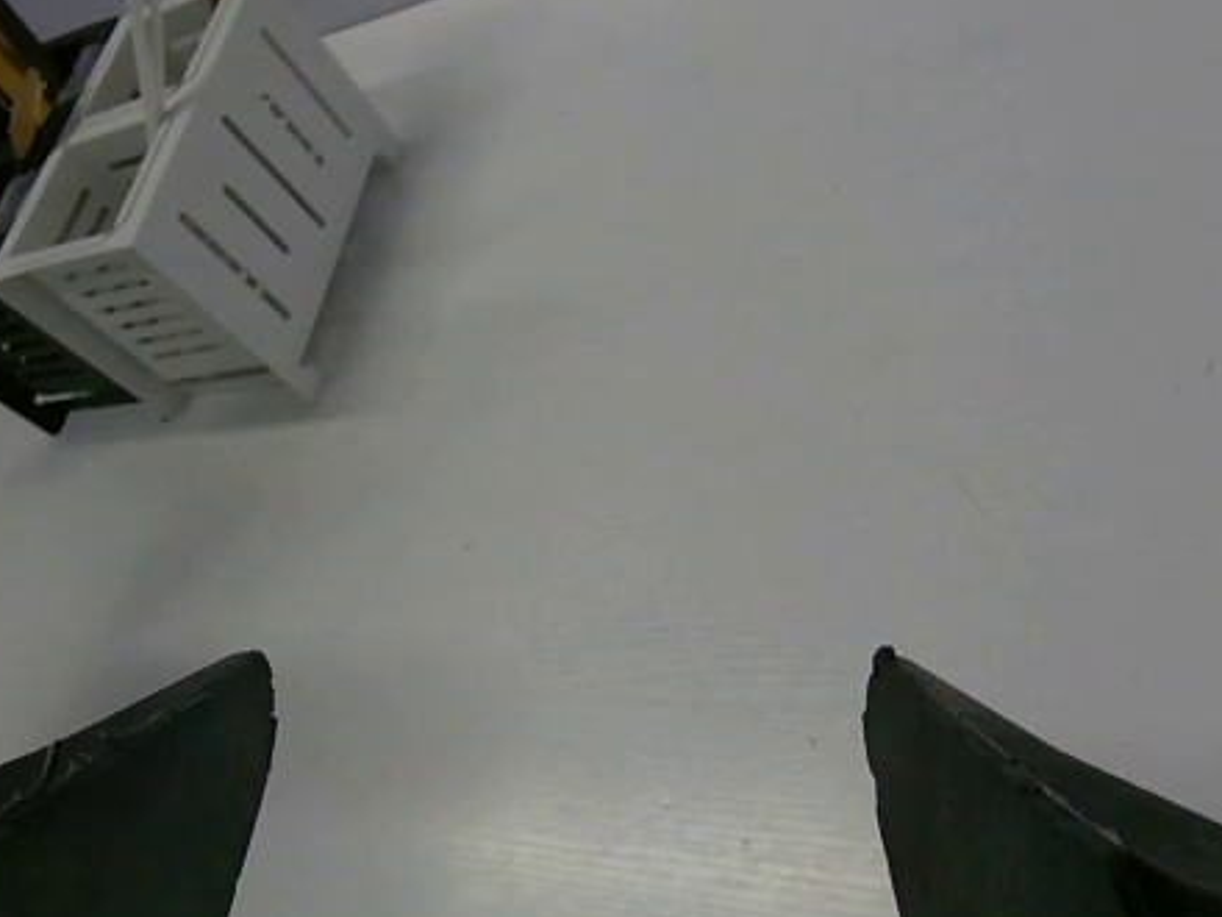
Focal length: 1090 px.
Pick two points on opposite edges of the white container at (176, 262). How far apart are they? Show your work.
True size ≈ 21.6 cm
Opposite edges: (125, 383), (309, 28)
Apparent size = √((309 − 125)² + (383 − 28)²) = 400 px
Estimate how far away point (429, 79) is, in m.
0.677
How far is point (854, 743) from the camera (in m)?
0.375
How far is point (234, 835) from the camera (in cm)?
13.6
